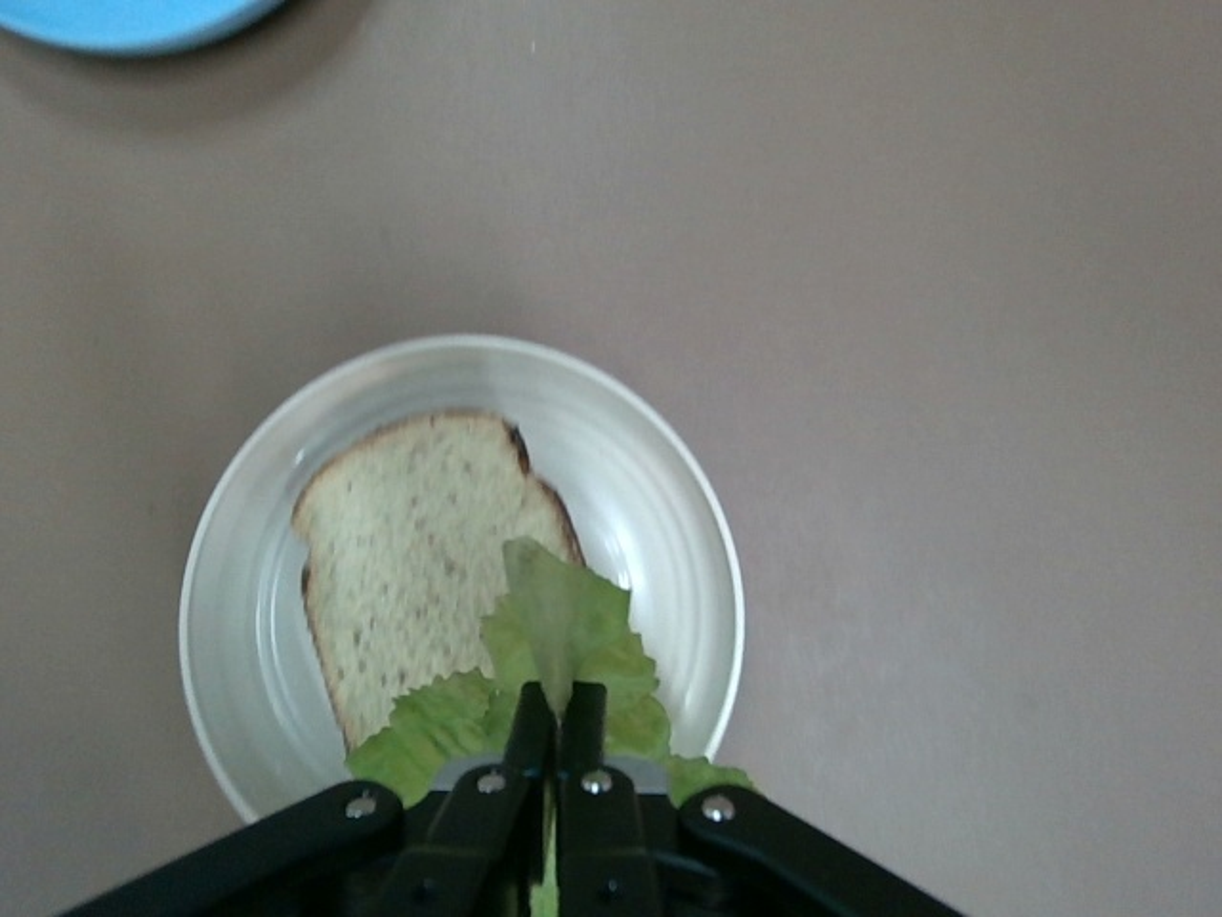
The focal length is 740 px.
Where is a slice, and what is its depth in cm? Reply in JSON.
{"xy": [405, 520], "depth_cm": 26.9}
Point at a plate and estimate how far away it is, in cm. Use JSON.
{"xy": [642, 505], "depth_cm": 27.1}
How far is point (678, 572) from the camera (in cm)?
26.8
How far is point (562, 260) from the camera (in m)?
0.296
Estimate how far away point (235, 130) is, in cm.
30.5
